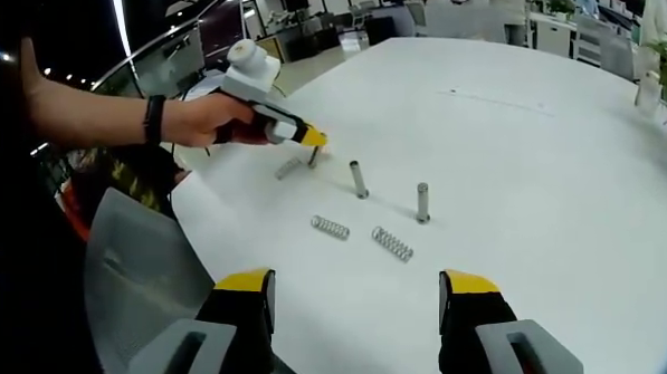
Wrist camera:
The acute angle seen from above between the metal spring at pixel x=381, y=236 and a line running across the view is 53°.
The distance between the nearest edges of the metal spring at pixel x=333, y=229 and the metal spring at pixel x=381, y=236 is 31 millimeters.
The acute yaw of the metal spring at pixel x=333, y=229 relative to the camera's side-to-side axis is 36°.
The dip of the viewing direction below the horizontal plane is 42°.
